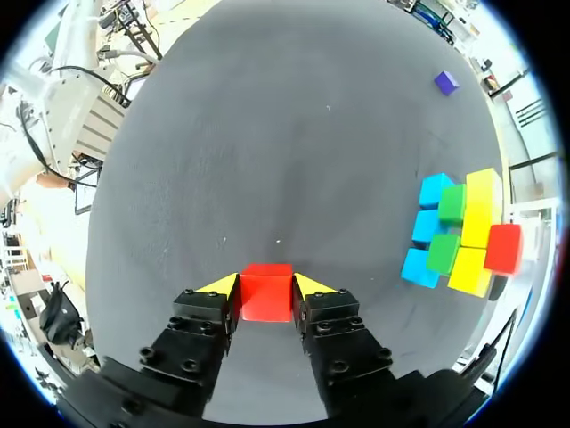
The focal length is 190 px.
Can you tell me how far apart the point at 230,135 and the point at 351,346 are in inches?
6.42

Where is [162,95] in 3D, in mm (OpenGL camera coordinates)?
(-123, 125, -155)

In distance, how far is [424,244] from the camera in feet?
0.437

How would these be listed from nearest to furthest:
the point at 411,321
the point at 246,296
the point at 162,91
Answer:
the point at 246,296, the point at 411,321, the point at 162,91

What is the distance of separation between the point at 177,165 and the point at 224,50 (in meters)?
0.151

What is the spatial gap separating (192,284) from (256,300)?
7.4 centimetres

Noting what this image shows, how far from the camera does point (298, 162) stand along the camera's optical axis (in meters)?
0.148

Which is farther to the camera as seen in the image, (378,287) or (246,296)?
(378,287)

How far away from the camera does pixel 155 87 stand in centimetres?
15.6

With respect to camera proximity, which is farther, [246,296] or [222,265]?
[222,265]

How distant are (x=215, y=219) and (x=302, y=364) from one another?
0.526 ft

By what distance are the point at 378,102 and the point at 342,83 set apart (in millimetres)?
43

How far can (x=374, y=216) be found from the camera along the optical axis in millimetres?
144

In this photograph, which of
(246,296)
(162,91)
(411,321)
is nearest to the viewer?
(246,296)

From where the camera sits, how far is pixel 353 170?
14.7 cm

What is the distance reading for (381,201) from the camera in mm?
145

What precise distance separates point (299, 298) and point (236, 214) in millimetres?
84

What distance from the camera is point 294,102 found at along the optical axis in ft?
0.498

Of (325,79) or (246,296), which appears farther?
(325,79)

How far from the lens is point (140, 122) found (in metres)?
0.153

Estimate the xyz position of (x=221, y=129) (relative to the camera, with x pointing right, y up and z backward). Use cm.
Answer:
(-4.5, 6.8, -15.0)

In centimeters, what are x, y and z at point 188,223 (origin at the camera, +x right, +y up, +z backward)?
(-7.0, -1.3, -14.5)

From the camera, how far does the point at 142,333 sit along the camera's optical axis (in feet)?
0.447
